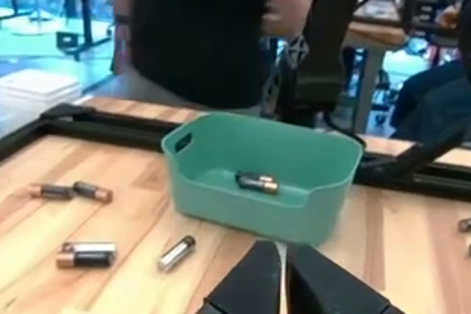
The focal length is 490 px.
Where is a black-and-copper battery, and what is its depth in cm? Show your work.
Pixel: (81, 254)
Edges: (58, 255), (115, 255)
Apparent size = 115 - 58 = 57 px
Real size ~ 5.2 cm
Depth = focal length * real size / apparent size = 490 * 5.2 / 57 = 44.7 cm
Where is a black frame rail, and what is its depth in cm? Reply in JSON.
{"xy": [452, 182], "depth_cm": 63.1}
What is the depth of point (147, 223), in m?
0.53
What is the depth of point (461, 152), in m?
0.76
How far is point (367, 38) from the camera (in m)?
1.72
